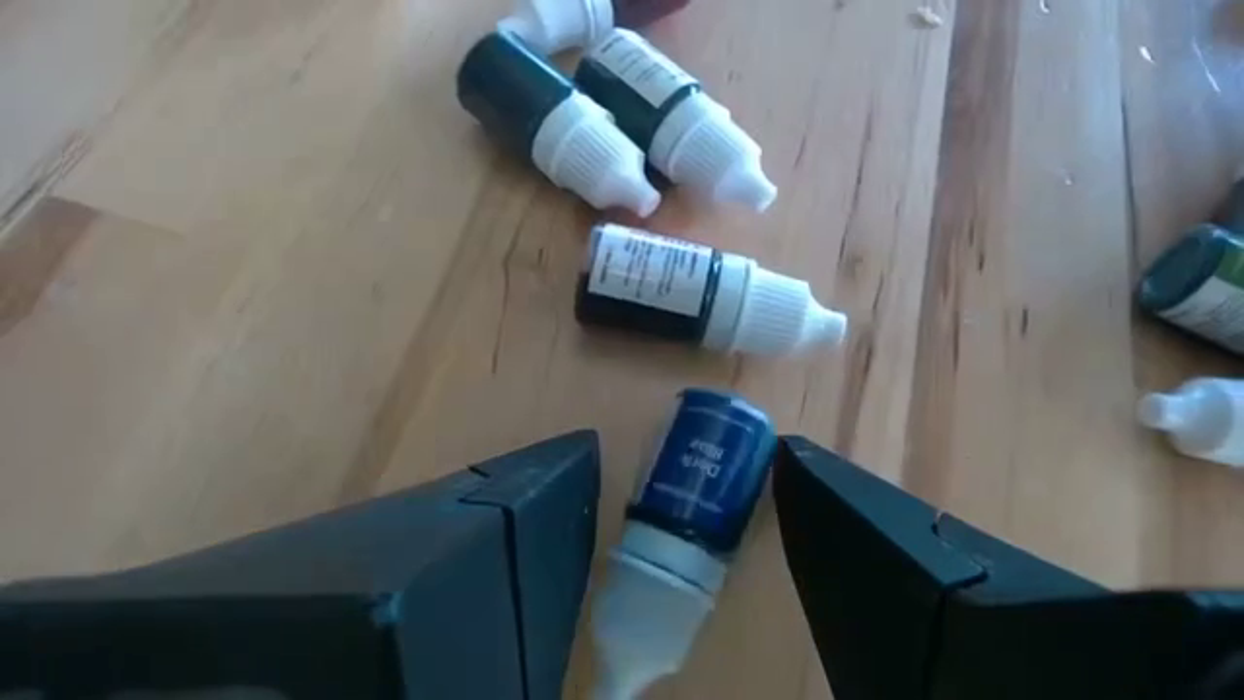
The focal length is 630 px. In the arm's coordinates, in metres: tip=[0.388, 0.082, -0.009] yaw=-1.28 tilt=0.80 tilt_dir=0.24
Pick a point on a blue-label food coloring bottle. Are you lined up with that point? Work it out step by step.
Blue-label food coloring bottle: at (704, 467)
Where the gripper would land if lowered straight down: (693, 456)
Error right in the image ~ 0.000 m
Error up in the image ~ -0.005 m
Image right, in the arm's axes = (cos(yaw), sin(yaw)) = (cos(-1.28), sin(-1.28)) = (0.287, -0.958)
Image up, in the arm's axes = (-sin(yaw), cos(yaw)) = (0.958, 0.287)
Move = error right * image right + error up * image up = 0.000 * (0.287, -0.958) + (-0.005) * (0.958, 0.287) = (-0.005, -0.001) m
Goal = tip + move = (0.388, 0.082) + (-0.005, -0.001) = (0.383, 0.081) m
Length of the move = sqrt((-0.005)**2 + (-0.001)**2) = 0.005 m
Lined up (within 0.02 m)? 0.005 < 0.02, so yes
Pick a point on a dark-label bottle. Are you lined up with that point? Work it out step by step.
Dark-label bottle: at (681, 286)
Where the gripper would land if lowered straight down: (693, 456)
Error right in the image ~ -0.003 m
Error up in the image ~ 0.025 m
Image right, in the arm's axes = (cos(yaw), sin(yaw)) = (cos(-1.28), sin(-1.28)) = (0.287, -0.958)
Image up, in the arm's axes = (-sin(yaw), cos(yaw)) = (0.958, 0.287)
Move = error right * image right + error up * image up = -0.003 * (0.287, -0.958) + 0.025 * (0.958, 0.287) = (0.023, 0.010) m
Goal = tip + move = (0.388, 0.082) + (0.023, 0.010) = (0.411, 0.092) m
Length of the move = sqrt(0.023**2 + 0.010**2) = 0.025 m
Lined up (within 0.02 m)? 0.025 >= 0.02, so no
